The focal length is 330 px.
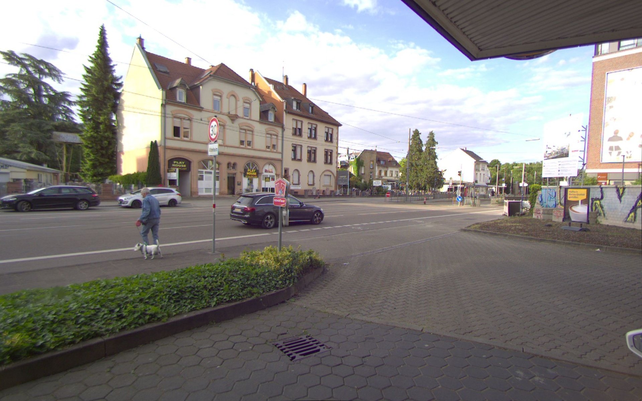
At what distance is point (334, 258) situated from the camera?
8.21 m

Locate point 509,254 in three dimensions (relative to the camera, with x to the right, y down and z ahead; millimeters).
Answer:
(4687, 1250, 8277)

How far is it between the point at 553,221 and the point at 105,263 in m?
16.4

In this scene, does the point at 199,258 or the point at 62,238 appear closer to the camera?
the point at 199,258

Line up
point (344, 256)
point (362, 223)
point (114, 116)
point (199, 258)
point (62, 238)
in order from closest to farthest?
point (199, 258) < point (344, 256) < point (62, 238) < point (362, 223) < point (114, 116)

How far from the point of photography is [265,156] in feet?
140

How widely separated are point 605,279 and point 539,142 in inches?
644

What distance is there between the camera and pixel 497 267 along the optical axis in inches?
268

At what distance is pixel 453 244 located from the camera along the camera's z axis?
10051 millimetres

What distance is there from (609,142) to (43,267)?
4222cm

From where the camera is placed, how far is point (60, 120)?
61685 mm

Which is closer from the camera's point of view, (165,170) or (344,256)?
(344,256)

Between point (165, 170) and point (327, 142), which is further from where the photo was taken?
point (327, 142)

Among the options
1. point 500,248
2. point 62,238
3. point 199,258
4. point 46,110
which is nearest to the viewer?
point 199,258

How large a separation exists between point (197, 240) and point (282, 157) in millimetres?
35280

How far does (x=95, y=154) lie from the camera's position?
3907 centimetres

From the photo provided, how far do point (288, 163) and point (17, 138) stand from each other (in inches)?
1917

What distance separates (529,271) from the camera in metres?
6.45

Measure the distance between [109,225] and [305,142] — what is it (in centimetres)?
3720

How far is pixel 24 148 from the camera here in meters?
54.8

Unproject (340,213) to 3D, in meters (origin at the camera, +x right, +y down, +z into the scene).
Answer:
(1.09, 0.61, 20.52)

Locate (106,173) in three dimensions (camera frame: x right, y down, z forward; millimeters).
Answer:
(-26213, -3421, 39839)

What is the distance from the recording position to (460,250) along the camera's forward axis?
8.84m
